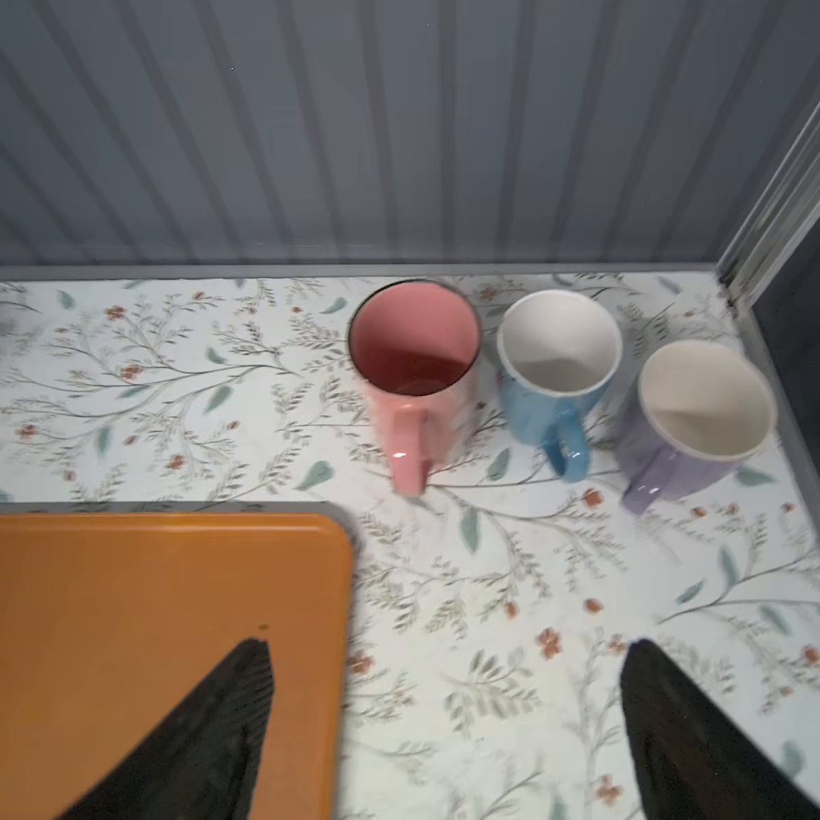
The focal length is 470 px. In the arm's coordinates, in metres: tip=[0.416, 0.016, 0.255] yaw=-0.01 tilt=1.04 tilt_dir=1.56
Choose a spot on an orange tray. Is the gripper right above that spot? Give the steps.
Orange tray: at (14, 641)
Where the gripper would land: (442, 700)
Offset right in the image ~ -0.290 m
Offset up in the image ~ 0.034 m
Image right, in the arm's axes = (cos(yaw), sin(yaw)) = (cos(-0.01), sin(-0.01)) = (1.000, -0.010)
Image up, in the arm's axes = (-sin(yaw), cos(yaw)) = (0.010, 1.000)
Move = offset right * image right + offset up * image up = -0.290 * (1.000, -0.010) + 0.034 * (0.010, 1.000) = (-0.290, 0.037) m
Goal = tip + move = (0.416, 0.016) + (-0.290, 0.037) = (0.126, 0.053) m
Length of the move = sqrt((-0.290)**2 + 0.037**2) = 0.292 m
Lined up (within 0.02 m)? 0.292 >= 0.02, so no
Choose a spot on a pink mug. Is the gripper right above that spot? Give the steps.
Pink mug: at (414, 330)
Where the gripper would land: (442, 700)
Offset right in the image ~ -0.021 m
Offset up in the image ~ 0.220 m
Image right, in the arm's axes = (cos(yaw), sin(yaw)) = (cos(-0.01), sin(-0.01)) = (1.000, -0.010)
Image up, in the arm's axes = (-sin(yaw), cos(yaw)) = (0.010, 1.000)
Move = offset right * image right + offset up * image up = -0.021 * (1.000, -0.010) + 0.220 * (0.010, 1.000) = (-0.019, 0.220) m
Goal = tip + move = (0.416, 0.016) + (-0.019, 0.220) = (0.397, 0.236) m
Length of the move = sqrt((-0.019)**2 + 0.220**2) = 0.221 m
Lined up (within 0.02 m)? 0.221 >= 0.02, so no
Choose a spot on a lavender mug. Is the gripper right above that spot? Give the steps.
Lavender mug: at (687, 454)
Where the gripper would land: (442, 700)
Offset right in the image ~ 0.152 m
Offset up in the image ~ 0.121 m
Image right, in the arm's axes = (cos(yaw), sin(yaw)) = (cos(-0.01), sin(-0.01)) = (1.000, -0.010)
Image up, in the arm's axes = (-sin(yaw), cos(yaw)) = (0.010, 1.000)
Move = offset right * image right + offset up * image up = 0.152 * (1.000, -0.010) + 0.121 * (0.010, 1.000) = (0.153, 0.119) m
Goal = tip + move = (0.416, 0.016) + (0.153, 0.119) = (0.569, 0.135) m
Length of the move = sqrt(0.153**2 + 0.119**2) = 0.194 m
Lined up (within 0.02 m)? 0.194 >= 0.02, so no
